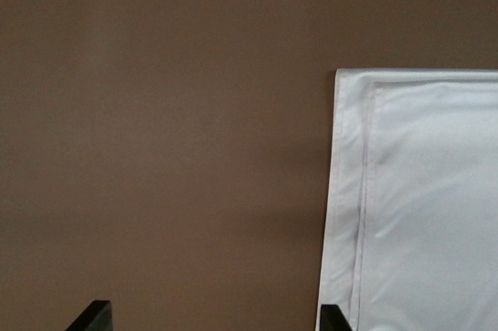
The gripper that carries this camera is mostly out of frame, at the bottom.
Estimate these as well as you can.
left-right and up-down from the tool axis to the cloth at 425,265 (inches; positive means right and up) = [9.5, -2.3]
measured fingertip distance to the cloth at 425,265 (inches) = 14.4
